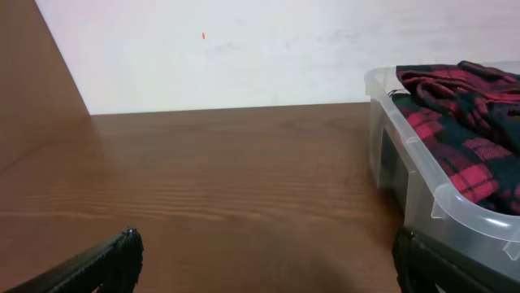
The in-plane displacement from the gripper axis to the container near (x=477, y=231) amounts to 11.2 cm right and 2.7 cm down.
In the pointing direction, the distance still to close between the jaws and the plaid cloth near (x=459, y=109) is 16.3 cm.
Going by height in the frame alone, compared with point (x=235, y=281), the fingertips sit higher.
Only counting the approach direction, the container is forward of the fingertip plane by 3.2 cm.
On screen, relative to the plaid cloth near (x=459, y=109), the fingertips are lower.
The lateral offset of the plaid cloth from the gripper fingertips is 18.4 cm right.
